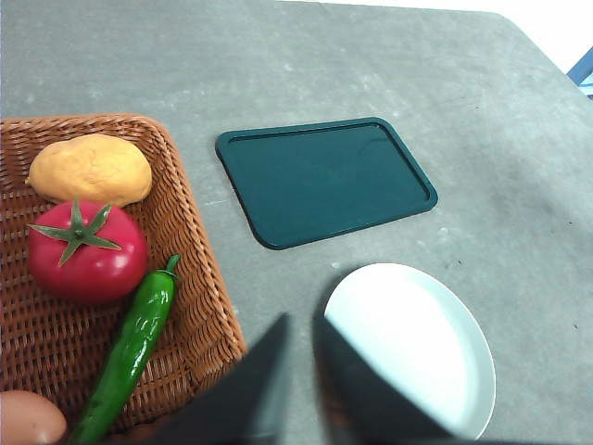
- Rotating the picture 90 degrees counterclockwise, which would sit farther left, the red tomato seen at 97,273 or the egg seen at 31,421?
- The red tomato
- To make the centring error on the green pepper seen at 145,320 worse, should the camera be rotated left or right?
- Right
- Is it wrong to say the egg seen at 31,421 isn't to the right of the green pepper seen at 145,320?
- No
- Which side should I shove the red tomato seen at 97,273 from, left or right, so it slides out of the frame across the closer side edge?
- Right
- Suppose a check flags an error unless the red tomato seen at 97,273 sits left of the gripper from the camera's view. Would the check pass?
- Yes
